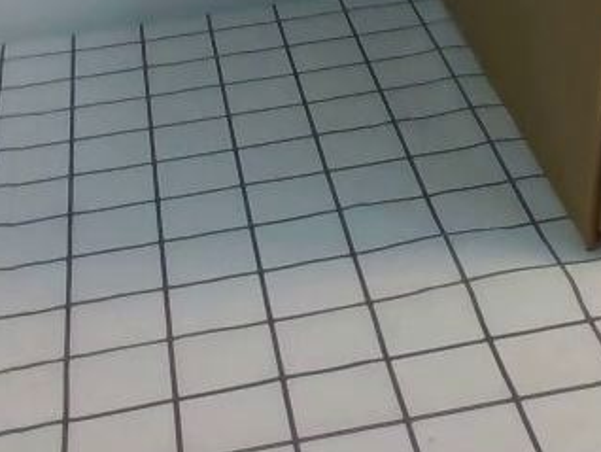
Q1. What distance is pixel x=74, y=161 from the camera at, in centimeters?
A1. 65.2 centimeters

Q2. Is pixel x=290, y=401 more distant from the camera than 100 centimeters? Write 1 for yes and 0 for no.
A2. 0

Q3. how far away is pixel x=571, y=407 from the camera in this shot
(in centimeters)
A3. 47.2 centimeters

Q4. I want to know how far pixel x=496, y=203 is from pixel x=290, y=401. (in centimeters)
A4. 16.5 centimeters

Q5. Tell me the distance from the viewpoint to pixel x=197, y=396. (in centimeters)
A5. 49.8 centimeters

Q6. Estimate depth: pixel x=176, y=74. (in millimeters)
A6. 721 millimeters

